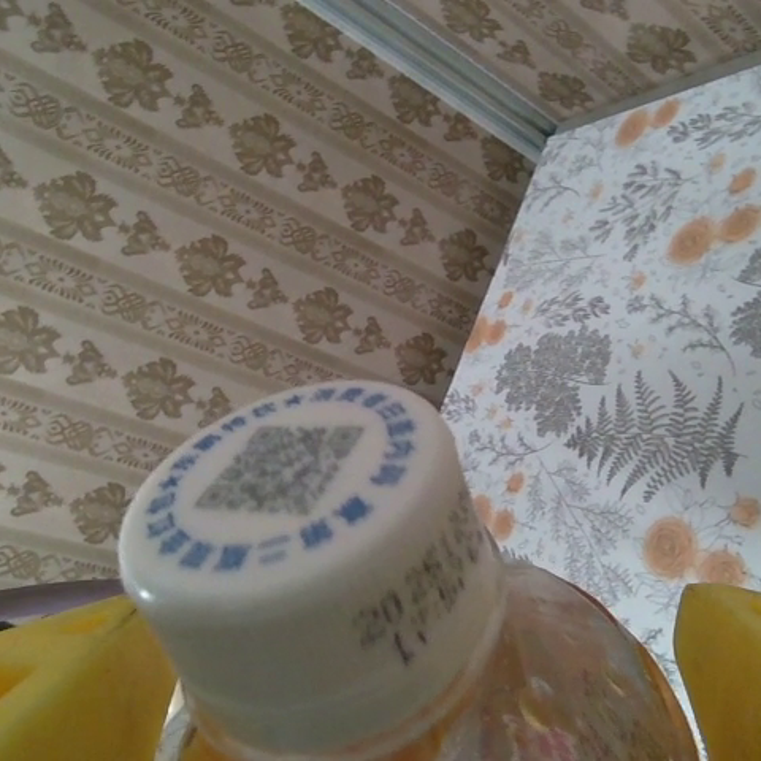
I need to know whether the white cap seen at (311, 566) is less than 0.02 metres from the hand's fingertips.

no

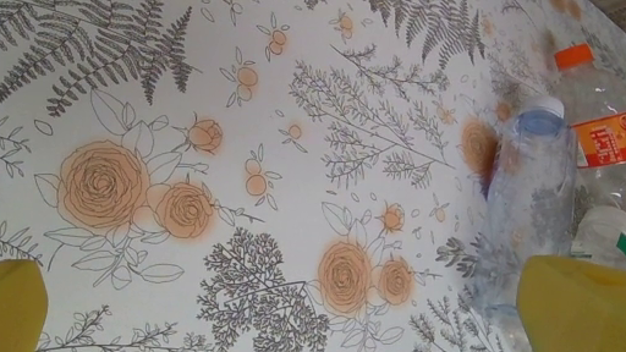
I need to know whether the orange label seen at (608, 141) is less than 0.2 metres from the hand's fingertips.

no

